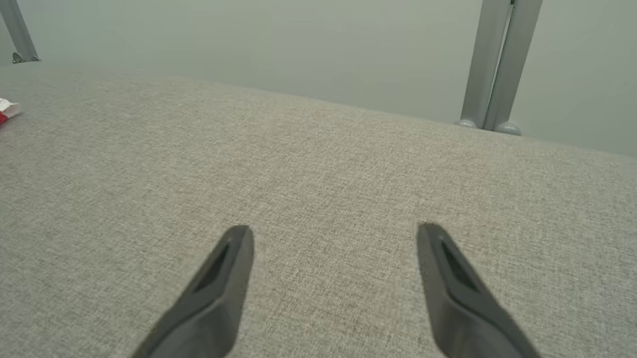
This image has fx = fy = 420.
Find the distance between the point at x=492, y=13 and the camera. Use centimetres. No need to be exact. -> 53 centimetres
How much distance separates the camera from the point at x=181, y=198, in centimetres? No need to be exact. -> 24 centimetres
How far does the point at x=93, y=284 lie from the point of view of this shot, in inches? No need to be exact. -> 7 inches
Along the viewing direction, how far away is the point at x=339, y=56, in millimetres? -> 631 millimetres
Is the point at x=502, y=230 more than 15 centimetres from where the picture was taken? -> Yes
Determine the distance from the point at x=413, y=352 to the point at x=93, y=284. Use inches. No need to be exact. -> 6 inches
